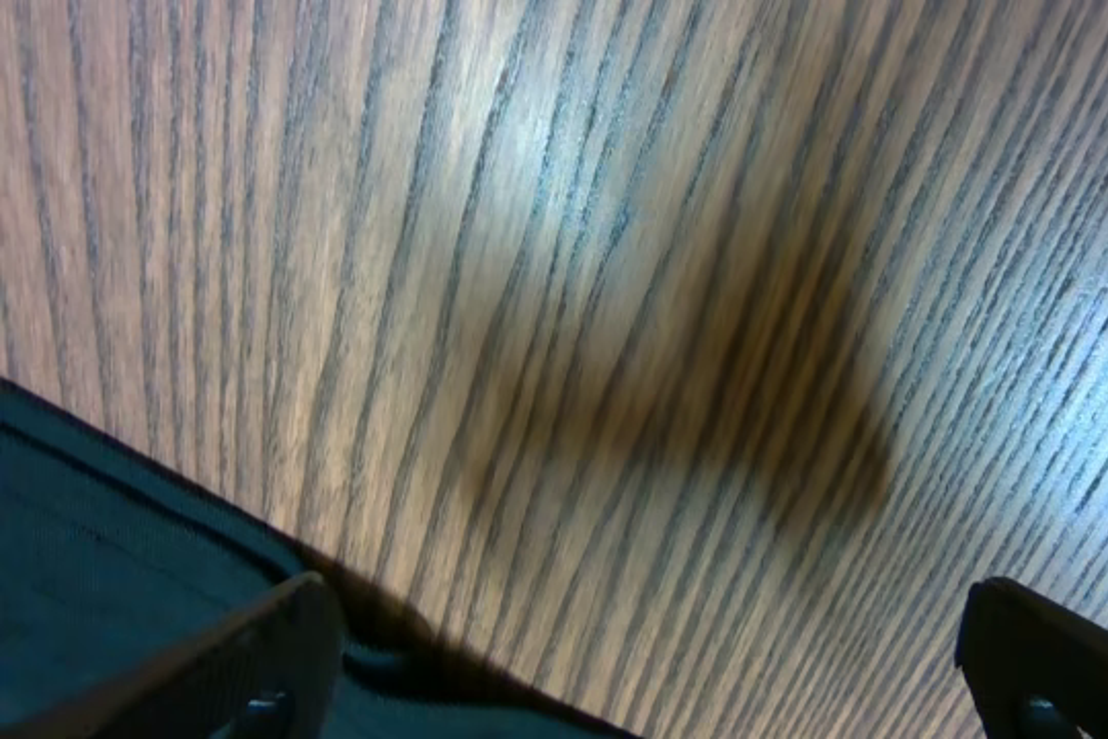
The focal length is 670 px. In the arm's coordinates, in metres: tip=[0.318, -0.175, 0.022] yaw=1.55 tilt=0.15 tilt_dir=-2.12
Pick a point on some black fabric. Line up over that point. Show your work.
Black fabric: at (134, 557)
Spot straight below the gripper: (671, 499)
Gap right in the picture: about -0.121 m
Gap up in the picture: about -0.026 m
Picture right, in the arm's axes = (cos(yaw), sin(yaw)) = (cos(1.55), sin(1.55)) = (0.021, 1.000)
Picture up, in the arm's axes = (-sin(yaw), cos(yaw)) = (-1.000, 0.021)
Move = gap right * picture right + gap up * picture up = -0.121 * (0.021, 1.000) + (-0.026) * (-1.000, 0.021) = (0.023, -0.122) m
New position = tip + move = (0.318, -0.175) + (0.023, -0.122) = (0.341, -0.297) m
Length of the move = sqrt(0.023^2 + (-0.122)^2) = 0.124 m
Lined up to begin with (within 0.02 m)? 0.124 >= 0.02, so no
